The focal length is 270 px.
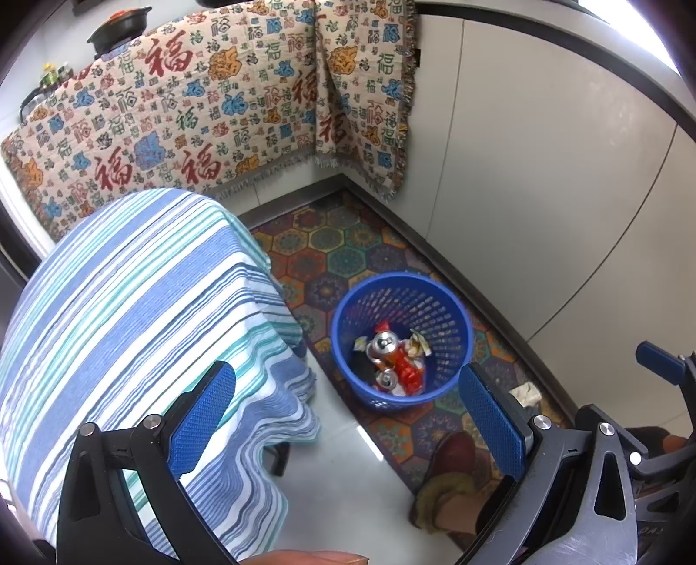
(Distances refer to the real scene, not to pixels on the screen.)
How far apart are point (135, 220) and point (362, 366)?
21.06 inches

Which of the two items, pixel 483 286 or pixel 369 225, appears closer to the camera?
pixel 483 286

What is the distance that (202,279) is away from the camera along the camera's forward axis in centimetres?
25.2

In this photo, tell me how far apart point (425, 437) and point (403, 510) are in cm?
18.5

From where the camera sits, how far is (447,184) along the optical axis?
57.4cm

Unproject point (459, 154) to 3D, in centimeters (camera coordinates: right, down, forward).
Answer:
(24.3, -29.4, 49.6)

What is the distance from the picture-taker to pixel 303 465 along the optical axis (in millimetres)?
516

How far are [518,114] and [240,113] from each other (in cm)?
67.4

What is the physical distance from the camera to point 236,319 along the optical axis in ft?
0.799

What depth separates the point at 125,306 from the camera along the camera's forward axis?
0.233 metres

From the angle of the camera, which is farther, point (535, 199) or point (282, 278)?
point (282, 278)

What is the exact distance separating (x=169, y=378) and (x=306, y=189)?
884mm

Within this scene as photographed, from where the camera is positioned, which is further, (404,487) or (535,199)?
(404,487)

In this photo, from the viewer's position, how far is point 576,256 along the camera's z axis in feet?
1.108

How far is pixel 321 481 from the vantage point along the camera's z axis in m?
0.494

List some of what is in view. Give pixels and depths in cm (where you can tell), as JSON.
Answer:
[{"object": "small crumpled scrap", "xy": [527, 393]}, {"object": "blue mesh basket", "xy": [452, 321]}, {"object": "blue striped cloth", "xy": [130, 313], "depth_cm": 22.6}]

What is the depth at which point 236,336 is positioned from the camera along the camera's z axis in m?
0.235

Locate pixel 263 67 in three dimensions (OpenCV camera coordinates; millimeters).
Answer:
(-222, -597, 515)
